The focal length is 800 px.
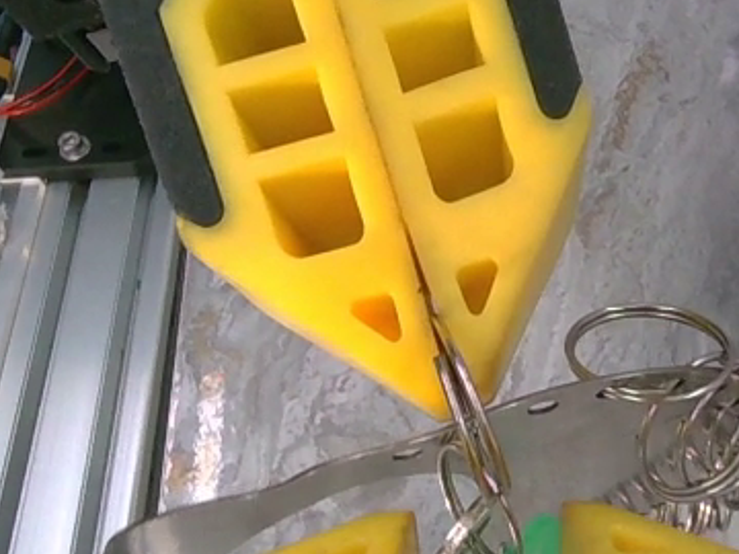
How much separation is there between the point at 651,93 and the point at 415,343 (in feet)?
1.017

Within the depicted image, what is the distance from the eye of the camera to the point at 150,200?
0.372m

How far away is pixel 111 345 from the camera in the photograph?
334 mm

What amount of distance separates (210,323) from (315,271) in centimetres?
24.2

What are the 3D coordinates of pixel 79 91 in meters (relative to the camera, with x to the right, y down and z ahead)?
(-0.134, -0.087, 0.391)

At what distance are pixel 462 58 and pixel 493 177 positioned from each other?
1.6 centimetres

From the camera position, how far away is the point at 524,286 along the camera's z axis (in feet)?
0.318

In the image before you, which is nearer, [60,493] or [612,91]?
[60,493]

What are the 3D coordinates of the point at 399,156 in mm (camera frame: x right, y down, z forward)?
(4, -14, 95)

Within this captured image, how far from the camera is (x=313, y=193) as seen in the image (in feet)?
0.330

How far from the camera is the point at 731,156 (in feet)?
1.114

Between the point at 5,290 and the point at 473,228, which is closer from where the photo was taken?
the point at 473,228

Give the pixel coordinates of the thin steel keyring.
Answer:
(471,419)

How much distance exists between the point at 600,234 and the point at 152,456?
0.196m

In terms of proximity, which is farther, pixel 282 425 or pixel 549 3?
pixel 282 425

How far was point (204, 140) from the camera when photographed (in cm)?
9.7

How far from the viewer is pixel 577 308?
31.4 cm

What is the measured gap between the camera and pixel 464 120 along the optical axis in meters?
0.096
